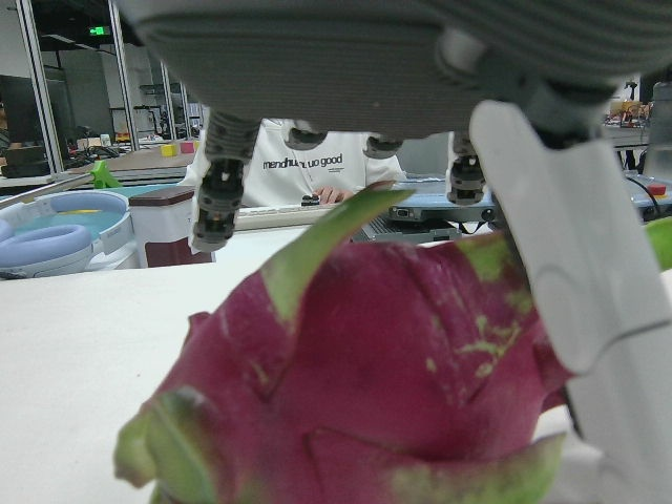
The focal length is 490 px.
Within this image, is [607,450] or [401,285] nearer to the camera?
[607,450]

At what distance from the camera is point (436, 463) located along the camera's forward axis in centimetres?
11.7

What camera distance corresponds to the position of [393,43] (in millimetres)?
80

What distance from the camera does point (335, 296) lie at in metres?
0.126

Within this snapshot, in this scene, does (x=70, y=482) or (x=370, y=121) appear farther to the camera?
(x=70, y=482)

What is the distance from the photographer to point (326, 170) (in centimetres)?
126.7

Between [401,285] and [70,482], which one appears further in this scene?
[70,482]

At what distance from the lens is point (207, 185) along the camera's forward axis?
146mm

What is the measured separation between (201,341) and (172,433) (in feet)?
0.080

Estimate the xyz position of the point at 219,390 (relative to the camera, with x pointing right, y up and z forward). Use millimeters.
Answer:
(-29, -34, 119)

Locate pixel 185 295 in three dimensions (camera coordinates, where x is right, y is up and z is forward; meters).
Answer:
(-0.126, -0.037, 0.400)

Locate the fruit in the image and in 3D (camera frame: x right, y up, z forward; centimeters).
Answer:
(368, 387), at (0.7, -3.4, 11.8)

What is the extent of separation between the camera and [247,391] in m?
0.118

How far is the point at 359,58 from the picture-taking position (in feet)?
0.274

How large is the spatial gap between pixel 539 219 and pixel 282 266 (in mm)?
67

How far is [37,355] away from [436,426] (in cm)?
29.4

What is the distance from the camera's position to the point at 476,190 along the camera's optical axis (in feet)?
0.622

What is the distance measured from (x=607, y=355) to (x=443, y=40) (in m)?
0.056
